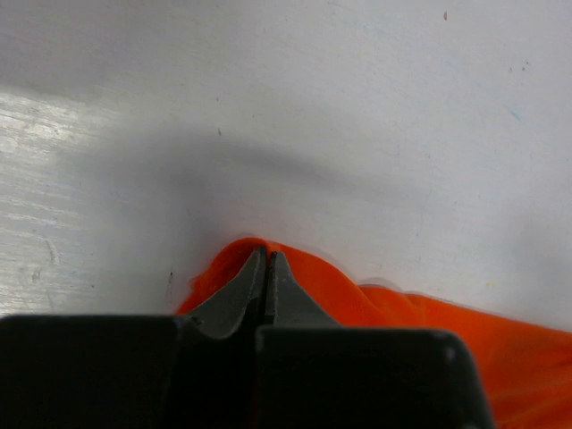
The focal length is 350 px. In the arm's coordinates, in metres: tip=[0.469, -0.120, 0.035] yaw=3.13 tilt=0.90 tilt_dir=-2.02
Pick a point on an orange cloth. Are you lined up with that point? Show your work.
Orange cloth: at (523, 359)
Spot straight below the gripper: (253, 250)
Offset right in the picture ≈ 0.229 m
Offset up in the picture ≈ -0.105 m
Picture right, in the arm's axes = (cos(yaw), sin(yaw)) = (cos(3.13), sin(3.13)) = (-1.000, 0.012)
Picture up, in the arm's axes = (-sin(yaw), cos(yaw)) = (-0.012, -1.000)
Move = offset right × picture right + offset up × picture up = 0.229 × (-1.000, 0.012) + (-0.105) × (-0.012, -1.000) = (-0.228, 0.108) m
Target = tip + move = (0.469, -0.120) + (-0.228, 0.108) = (0.241, -0.012) m
Distance to move = √((-0.228)² + 0.108²) = 0.252 m
Lined up (within 0.02 m)? 0.252 ≥ 0.02, so no
